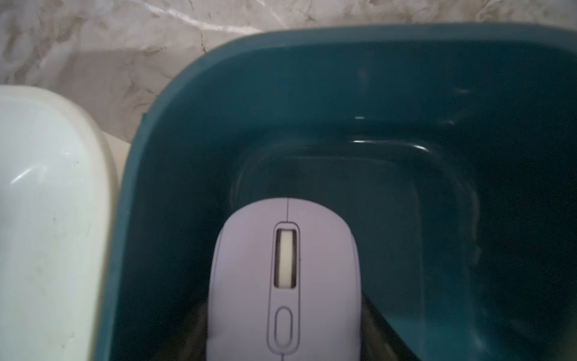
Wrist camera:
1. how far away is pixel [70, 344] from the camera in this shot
12.7 centimetres, roughly.
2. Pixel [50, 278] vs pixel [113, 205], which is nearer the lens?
Pixel [113, 205] is in front.
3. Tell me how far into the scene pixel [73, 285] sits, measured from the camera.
13.0 centimetres.
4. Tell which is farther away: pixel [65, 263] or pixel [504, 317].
Pixel [65, 263], by depth.
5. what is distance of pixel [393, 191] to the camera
Estimated at 11.1 centimetres.
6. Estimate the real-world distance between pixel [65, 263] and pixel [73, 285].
Approximately 1.5 centimetres.
